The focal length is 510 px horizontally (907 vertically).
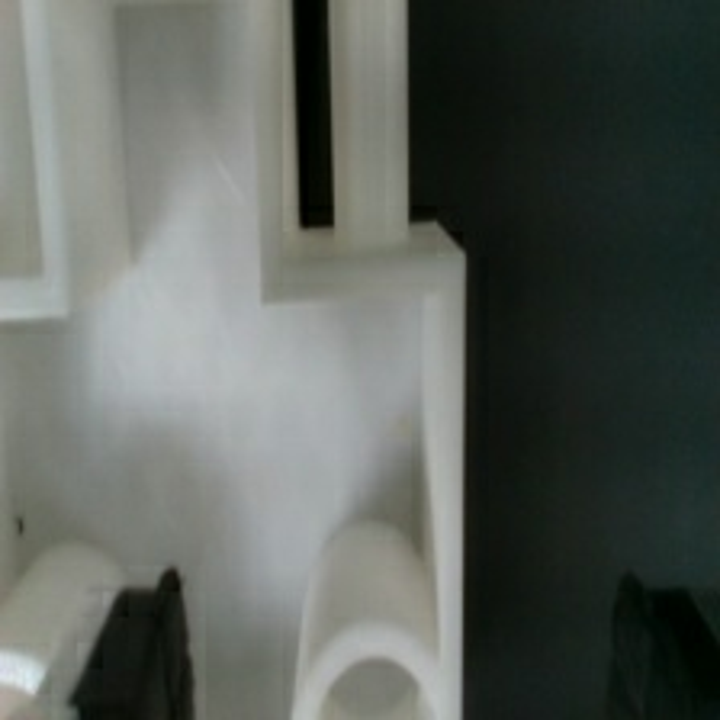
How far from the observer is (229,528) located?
0.399ft

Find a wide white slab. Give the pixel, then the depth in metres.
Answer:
(194,387), 0.117 metres

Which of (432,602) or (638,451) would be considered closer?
(432,602)

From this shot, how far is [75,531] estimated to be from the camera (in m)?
0.120

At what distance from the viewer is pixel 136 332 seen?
4.50 inches

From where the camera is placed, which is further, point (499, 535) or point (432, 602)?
point (499, 535)

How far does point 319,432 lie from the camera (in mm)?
119

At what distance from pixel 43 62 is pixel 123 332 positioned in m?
0.041

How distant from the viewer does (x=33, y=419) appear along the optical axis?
11.6 centimetres

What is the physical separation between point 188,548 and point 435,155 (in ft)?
0.255

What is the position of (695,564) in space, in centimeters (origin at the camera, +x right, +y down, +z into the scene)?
(8.4, 3.0, 13.0)

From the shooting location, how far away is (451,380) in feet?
0.297

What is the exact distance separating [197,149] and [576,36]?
8.4cm

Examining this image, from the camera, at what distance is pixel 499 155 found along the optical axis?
0.375 feet

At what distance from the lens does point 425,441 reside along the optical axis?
0.372ft

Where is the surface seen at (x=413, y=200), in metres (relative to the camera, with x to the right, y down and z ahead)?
(0.011, -0.020, 0.115)
